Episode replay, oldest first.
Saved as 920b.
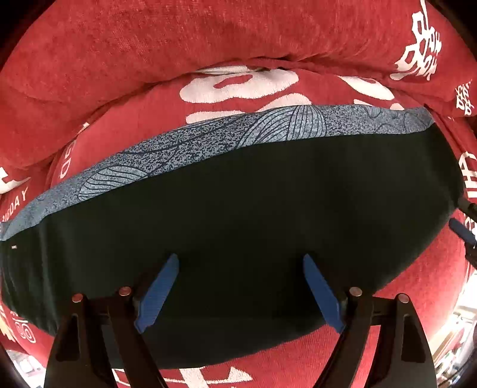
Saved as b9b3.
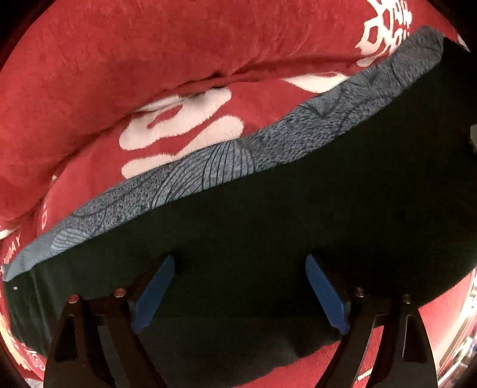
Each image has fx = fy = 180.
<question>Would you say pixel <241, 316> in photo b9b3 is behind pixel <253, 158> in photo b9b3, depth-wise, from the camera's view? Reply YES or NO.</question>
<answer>NO</answer>
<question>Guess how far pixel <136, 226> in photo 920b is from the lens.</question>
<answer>It's 4.7 inches away.</answer>
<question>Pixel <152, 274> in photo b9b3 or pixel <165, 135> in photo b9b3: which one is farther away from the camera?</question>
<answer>Farther: pixel <165, 135> in photo b9b3</answer>
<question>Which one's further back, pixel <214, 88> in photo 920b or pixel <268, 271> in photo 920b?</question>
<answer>I think pixel <214, 88> in photo 920b.</answer>
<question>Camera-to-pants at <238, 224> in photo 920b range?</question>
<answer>I'd estimate 4.8 inches.</answer>
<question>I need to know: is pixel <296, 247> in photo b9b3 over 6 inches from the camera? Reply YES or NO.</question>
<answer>NO</answer>
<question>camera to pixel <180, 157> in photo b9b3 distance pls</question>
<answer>I'd say 5.9 inches.</answer>
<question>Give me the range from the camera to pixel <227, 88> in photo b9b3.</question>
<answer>6.5 inches.</answer>
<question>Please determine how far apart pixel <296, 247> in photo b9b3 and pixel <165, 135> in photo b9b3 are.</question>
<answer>6.1 inches or so.</answer>
